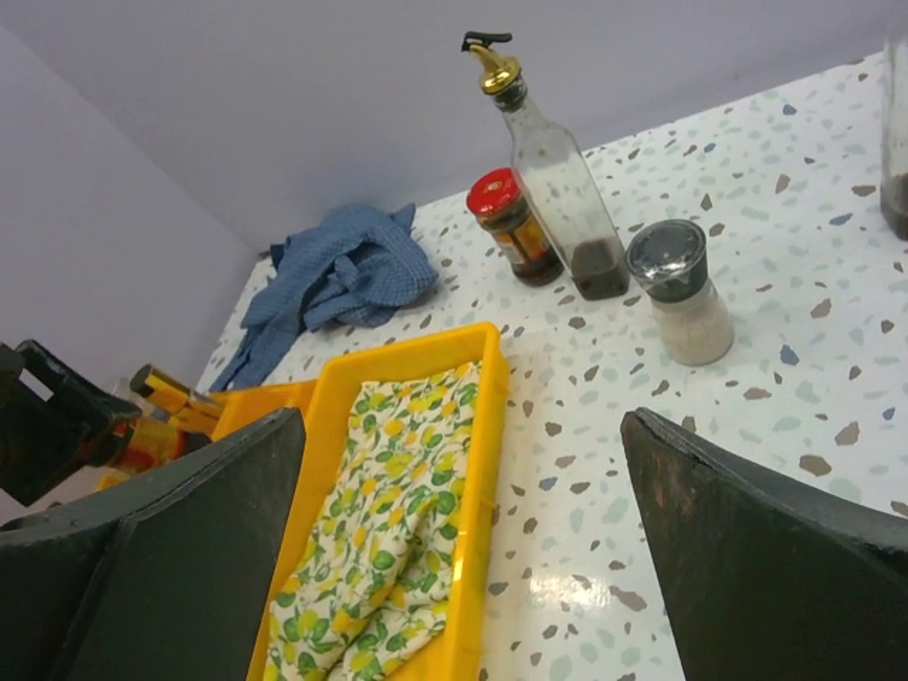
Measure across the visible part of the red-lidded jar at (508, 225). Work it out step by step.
Physical span ≈ 14.1 cm
Edges: (483, 178), (540, 284)
Span in pixels = √((540 − 483)² + (284 − 178)²) = 120 px
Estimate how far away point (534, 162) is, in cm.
48.3
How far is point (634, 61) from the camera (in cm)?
69.7
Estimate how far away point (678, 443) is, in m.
0.111
